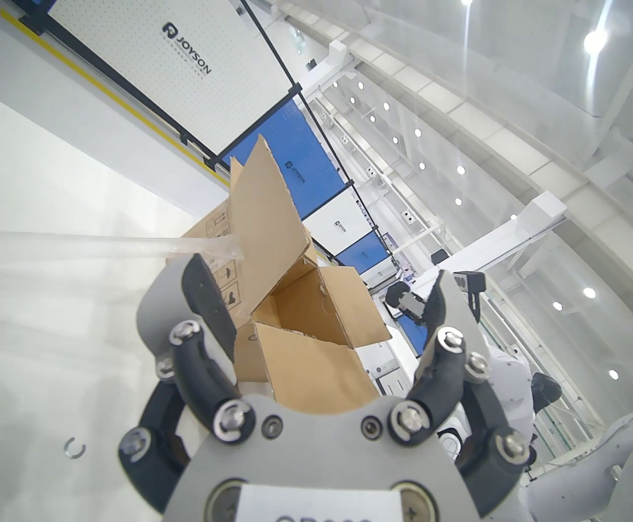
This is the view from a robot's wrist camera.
**Question:** What's the distance to the cardboard box seen at (306,360) from the camera position?
**Answer:** approx. 29.9 cm

**Question:** How far does the camera sit from pixel (107,335)?
**Answer:** approx. 27.1 cm

**Question:** Depth estimate for pixel (471,218), please.
**Answer:** approx. 610.9 cm

**Question:** Along the viewing direction, how far away is pixel (68,294)?
**Answer:** approx. 25.9 cm

**Question:** Next, the distance between the cardboard box seen at (306,360) and pixel (348,377).
**Answer:** approx. 11.1 cm

**Question:** What's the camera depth reading for pixel (348,377)?
**Answer:** approx. 37.1 cm

**Question:** What is the distance between the camera and pixel (203,227)?
**Answer:** approx. 38.8 cm

